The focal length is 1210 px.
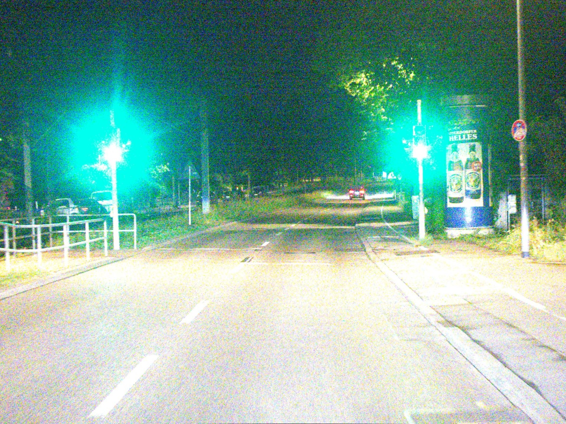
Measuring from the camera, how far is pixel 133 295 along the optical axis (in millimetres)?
18181

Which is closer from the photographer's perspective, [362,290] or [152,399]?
[152,399]

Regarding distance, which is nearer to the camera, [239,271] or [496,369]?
[496,369]

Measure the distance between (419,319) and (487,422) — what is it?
6.88 meters

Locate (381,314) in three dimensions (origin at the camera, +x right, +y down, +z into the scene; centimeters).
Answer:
(127, 132, 1570)

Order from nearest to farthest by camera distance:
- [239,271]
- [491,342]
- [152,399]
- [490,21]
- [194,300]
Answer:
[152,399] → [491,342] → [194,300] → [239,271] → [490,21]

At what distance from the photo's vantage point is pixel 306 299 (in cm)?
1788

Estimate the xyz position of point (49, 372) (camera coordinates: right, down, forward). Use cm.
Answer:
(-201, 138, 1049)

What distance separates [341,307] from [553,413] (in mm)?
8532

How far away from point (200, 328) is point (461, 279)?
24.3ft

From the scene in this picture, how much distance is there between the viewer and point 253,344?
12548 millimetres

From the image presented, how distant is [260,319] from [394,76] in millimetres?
37826

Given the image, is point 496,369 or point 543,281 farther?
point 543,281

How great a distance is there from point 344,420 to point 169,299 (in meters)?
9.75

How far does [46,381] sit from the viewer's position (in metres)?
10.00

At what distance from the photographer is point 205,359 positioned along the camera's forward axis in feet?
37.4

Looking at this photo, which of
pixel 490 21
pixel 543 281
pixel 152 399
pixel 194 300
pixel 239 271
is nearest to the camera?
pixel 152 399

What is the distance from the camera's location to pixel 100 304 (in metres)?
16.8

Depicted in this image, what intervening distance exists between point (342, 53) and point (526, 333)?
42858 millimetres

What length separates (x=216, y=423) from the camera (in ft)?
27.4

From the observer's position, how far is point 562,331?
12454 mm

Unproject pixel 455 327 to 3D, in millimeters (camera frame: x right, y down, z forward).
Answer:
(1891, 1263, 13287)

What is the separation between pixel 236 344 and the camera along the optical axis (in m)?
12.5
